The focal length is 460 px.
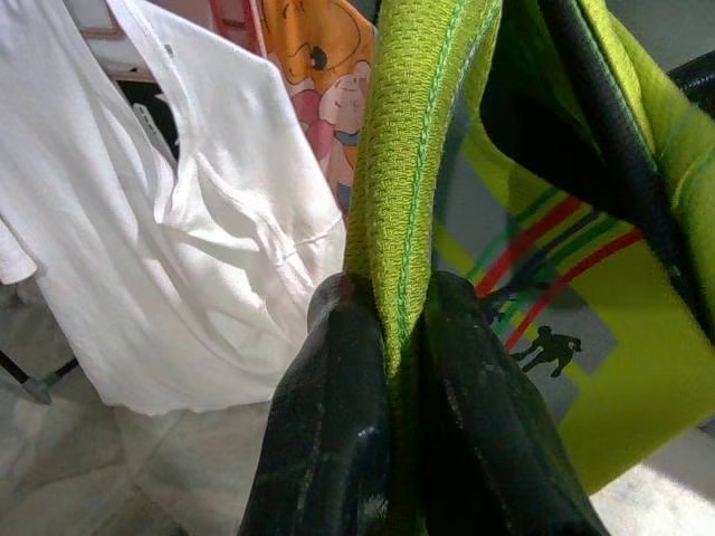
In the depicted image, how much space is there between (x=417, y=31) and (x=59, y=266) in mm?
649

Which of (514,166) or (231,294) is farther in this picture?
(231,294)

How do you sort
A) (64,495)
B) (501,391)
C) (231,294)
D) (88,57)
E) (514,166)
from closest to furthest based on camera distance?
1. (501,391)
2. (514,166)
3. (88,57)
4. (231,294)
5. (64,495)

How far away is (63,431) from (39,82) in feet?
2.359

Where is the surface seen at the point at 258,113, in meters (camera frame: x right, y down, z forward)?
(-0.111, -0.167, 0.492)

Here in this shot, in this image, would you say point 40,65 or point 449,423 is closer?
point 449,423

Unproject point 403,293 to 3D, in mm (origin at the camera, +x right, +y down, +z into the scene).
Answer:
(7, 4, 72)

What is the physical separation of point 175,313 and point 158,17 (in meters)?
0.383

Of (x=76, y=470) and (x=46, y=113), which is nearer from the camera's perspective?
(x=46, y=113)

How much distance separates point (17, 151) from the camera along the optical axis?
1.640 ft

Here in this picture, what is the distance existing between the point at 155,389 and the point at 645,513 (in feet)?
2.877

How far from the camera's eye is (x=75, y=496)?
32.48 inches

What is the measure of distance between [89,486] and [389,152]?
100.7 centimetres

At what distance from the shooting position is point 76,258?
58.6 cm

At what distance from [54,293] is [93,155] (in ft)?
0.701

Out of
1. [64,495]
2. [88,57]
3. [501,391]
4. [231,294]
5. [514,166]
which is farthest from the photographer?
[64,495]

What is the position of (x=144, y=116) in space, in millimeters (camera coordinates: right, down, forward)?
(-235, -164, 492)

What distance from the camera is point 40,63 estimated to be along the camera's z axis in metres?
0.449

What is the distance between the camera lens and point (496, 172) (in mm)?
117

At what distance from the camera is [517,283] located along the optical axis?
12.7 centimetres

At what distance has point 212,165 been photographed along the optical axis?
1.691ft

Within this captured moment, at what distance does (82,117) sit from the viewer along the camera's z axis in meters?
0.483

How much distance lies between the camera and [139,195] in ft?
1.748
